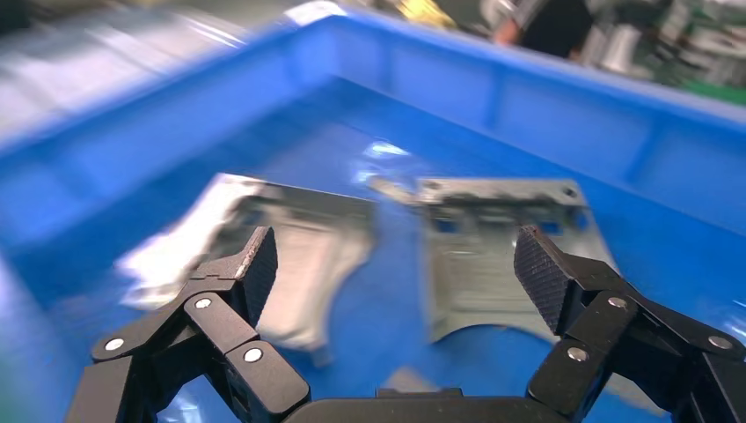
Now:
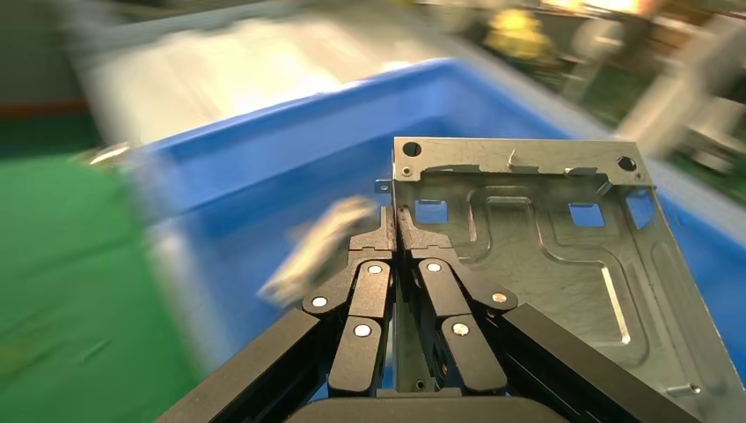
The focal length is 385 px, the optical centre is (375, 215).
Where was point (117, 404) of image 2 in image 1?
out of view
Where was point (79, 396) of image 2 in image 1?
out of view
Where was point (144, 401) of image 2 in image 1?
out of view
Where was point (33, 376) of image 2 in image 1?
out of view
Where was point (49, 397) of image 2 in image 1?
out of view
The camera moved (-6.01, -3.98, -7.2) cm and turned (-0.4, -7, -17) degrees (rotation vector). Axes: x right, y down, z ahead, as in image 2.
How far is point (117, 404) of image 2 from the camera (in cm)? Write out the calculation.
Same point in image 1: out of view, so can't triangulate
Depth ≈ 45.7 cm
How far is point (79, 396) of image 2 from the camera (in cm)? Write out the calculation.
Same point in image 1: out of view, so can't triangulate
Depth ≈ 45.5 cm
